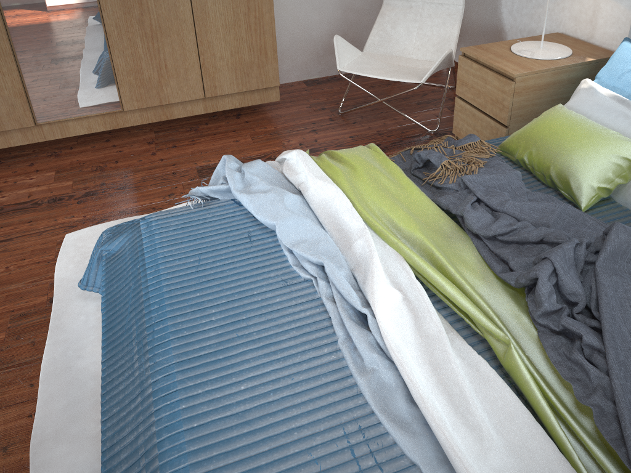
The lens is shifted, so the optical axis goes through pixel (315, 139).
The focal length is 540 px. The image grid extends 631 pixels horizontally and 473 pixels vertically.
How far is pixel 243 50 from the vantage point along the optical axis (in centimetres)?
298

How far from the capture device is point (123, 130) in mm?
3226

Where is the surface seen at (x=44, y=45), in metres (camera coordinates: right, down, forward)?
(-1.34, -0.46, 2.65)

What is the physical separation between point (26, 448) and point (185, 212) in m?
0.80

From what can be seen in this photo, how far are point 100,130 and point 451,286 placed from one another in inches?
87.3

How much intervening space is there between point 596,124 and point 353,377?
130 centimetres

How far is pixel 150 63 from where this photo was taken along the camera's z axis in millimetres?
2843

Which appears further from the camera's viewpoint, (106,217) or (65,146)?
(65,146)

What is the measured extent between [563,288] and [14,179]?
2.60m

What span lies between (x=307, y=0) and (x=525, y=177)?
211 cm

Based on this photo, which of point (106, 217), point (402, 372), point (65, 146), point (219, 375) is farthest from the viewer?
point (65, 146)

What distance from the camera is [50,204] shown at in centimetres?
253

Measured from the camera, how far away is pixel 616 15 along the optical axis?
255cm

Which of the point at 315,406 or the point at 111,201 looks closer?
the point at 315,406

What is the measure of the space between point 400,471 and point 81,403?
993mm

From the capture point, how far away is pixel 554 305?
1.24m

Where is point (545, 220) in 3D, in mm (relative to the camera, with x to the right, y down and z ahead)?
(652, 232, 1524)

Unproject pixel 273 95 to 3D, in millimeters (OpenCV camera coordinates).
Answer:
(-251, -257, 3199)

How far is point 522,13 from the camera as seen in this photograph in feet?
10.4

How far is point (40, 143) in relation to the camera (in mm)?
3109

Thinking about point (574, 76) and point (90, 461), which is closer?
point (90, 461)

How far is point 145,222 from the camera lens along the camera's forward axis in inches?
73.2

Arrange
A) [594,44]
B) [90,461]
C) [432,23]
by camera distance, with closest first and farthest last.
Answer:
[90,461] → [594,44] → [432,23]
